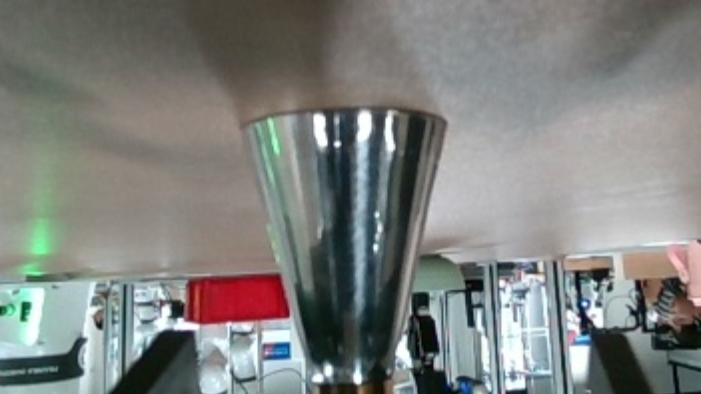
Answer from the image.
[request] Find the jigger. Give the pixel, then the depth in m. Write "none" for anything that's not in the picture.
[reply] (344, 247), 0.142 m
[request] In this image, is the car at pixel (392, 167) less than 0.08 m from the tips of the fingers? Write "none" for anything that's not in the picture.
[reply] none
